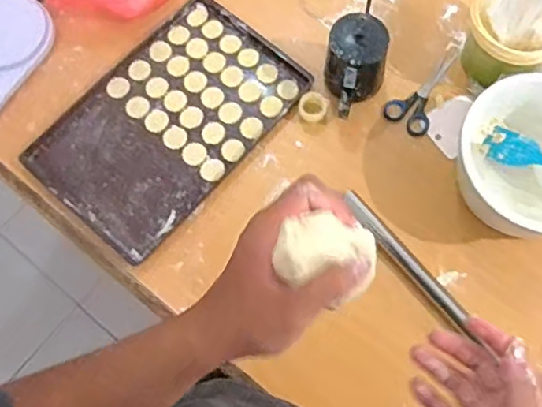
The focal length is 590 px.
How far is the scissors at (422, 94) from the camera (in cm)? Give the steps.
Opposite edges: (454, 44), (415, 137)
True size across the view ≈ 15.2 cm
Size in the image = √((454 - 415)² + (137 - 44)²) = 101 px
Depth = focal length × true size / size in the image = 590 × 15.2 / 101 = 88.8 cm
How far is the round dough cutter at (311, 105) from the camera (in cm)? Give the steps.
Opposite edges: (312, 91), (312, 123)
True size across the view ≈ 4.7 cm
Size in the image = 123 - 91 = 32 px
Depth = focal length × true size / size in the image = 590 × 4.7 / 32 = 86.7 cm
